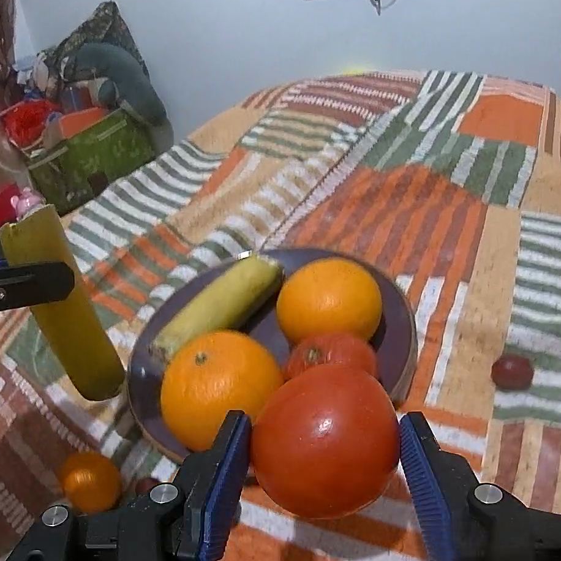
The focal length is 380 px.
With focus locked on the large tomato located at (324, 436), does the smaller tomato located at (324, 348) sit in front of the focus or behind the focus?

behind the focus

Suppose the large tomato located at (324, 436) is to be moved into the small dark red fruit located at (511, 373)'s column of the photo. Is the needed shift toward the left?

no

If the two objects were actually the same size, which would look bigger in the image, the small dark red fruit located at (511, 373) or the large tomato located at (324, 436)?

the large tomato

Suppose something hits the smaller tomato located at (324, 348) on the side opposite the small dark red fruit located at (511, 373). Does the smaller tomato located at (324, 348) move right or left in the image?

right

